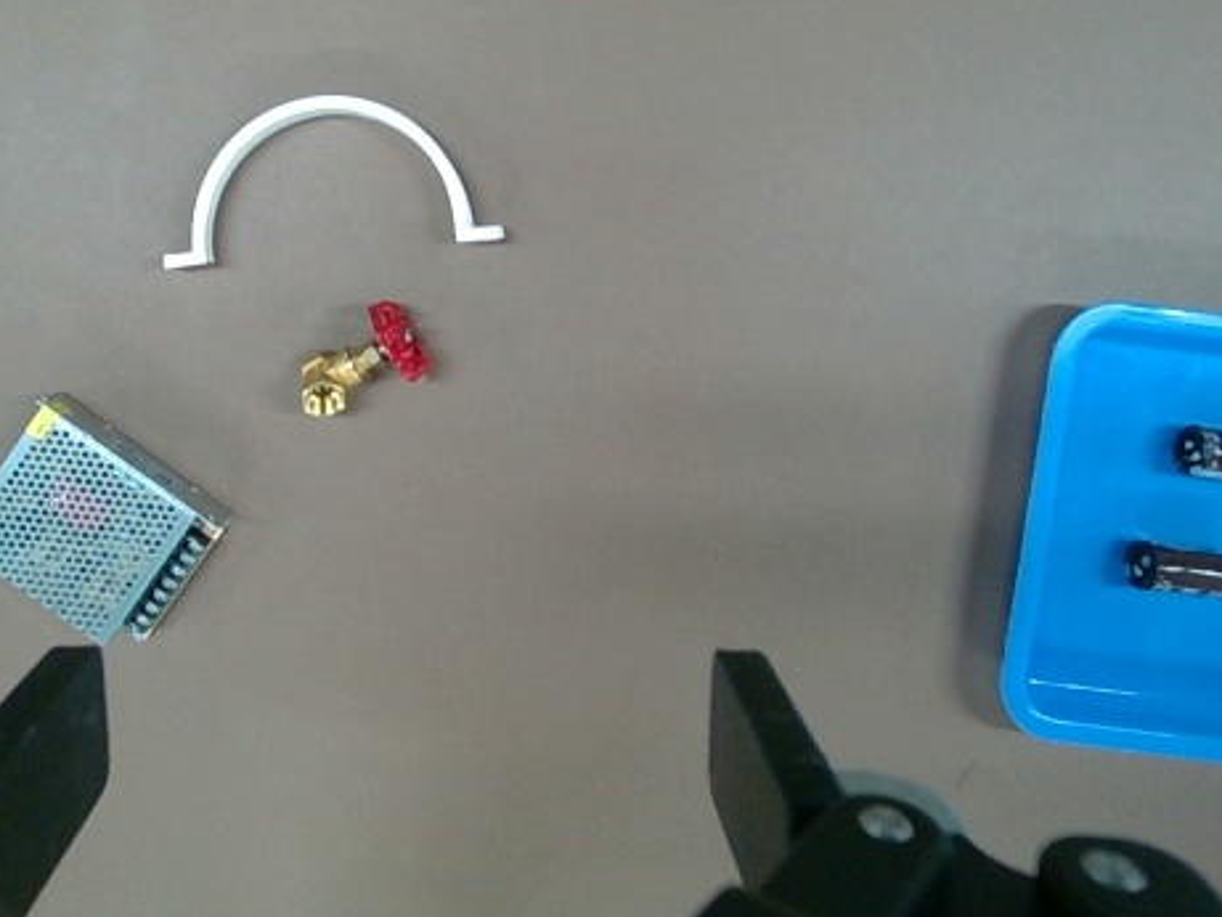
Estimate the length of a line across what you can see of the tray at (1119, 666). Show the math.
Actual span ≈ 26.2 cm
Edges: (1153, 751), (1202, 314)
Span in the image = √((1202 − 1153)² + (751 − 314)²) = 440 px
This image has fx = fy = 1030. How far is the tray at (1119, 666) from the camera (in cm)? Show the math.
Depth = focal length × actual span ÷ span in the image = 1030 × 26.2 ÷ 440 = 61.3 cm
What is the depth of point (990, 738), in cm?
63.9
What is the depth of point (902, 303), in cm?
62.5
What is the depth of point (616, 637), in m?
0.635
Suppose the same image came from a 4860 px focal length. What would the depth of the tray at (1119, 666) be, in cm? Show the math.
Depth = focal length × actual span ÷ span in the image = 4860 × 26.2 ÷ 440 = 289.4 cm
